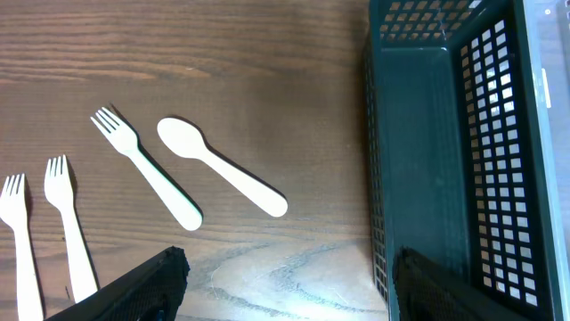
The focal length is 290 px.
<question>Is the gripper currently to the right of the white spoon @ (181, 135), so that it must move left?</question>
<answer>yes</answer>
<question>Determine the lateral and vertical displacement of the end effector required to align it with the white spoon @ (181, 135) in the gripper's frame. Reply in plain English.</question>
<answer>Move the gripper 11.3cm left and 3.9cm down.</answer>
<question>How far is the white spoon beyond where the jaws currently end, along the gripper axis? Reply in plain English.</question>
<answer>That'd be 21.8cm.</answer>
